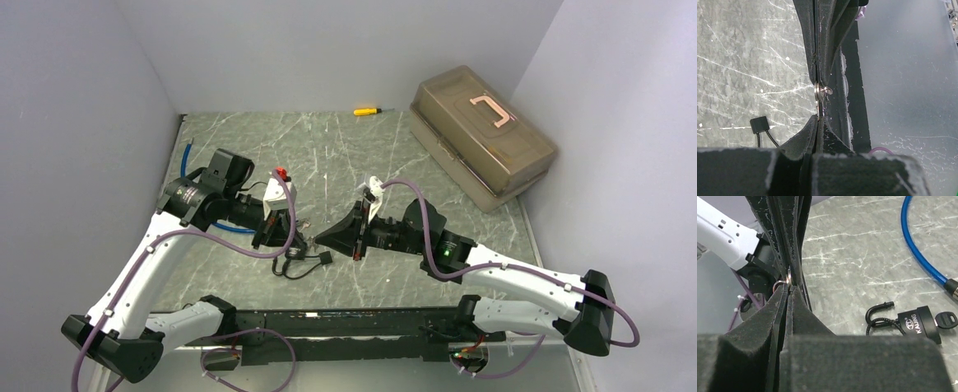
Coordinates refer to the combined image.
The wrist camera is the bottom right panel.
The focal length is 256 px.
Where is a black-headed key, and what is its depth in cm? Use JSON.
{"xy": [946, 319], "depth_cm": 37.1}
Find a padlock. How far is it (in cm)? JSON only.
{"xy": [910, 322], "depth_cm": 38.1}
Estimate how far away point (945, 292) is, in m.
0.41
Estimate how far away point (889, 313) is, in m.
0.43
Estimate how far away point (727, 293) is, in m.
0.61
